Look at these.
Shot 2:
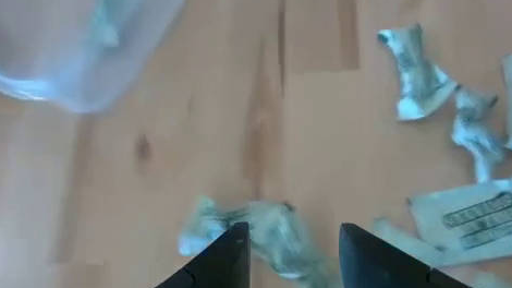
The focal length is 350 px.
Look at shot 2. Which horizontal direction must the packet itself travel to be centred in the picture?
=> left
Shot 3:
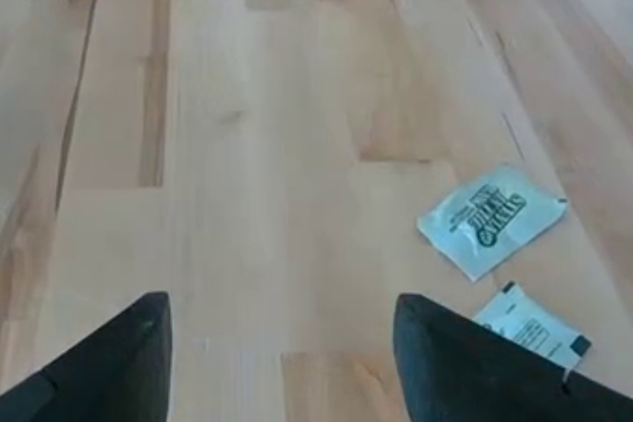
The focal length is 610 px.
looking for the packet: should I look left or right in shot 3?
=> right
